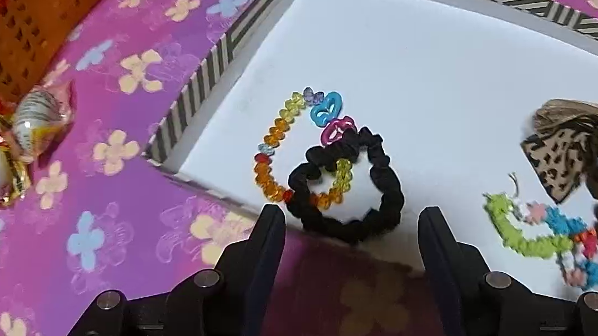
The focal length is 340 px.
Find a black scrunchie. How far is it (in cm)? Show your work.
Pixel: (380, 220)
Opposite edges: (323, 146), (361, 241)
Size in pixels = sqrt((361 - 323)^2 + (241 - 146)^2) = 102 px
Physical size: about 5.4 cm
Depth = focal length * physical size / size in pixels = 340 * 5.4 / 102 = 18.0 cm
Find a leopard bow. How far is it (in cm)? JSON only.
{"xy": [556, 150], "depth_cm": 19.0}
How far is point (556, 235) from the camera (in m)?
0.161
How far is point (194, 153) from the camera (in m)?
0.204
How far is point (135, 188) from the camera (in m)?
0.195
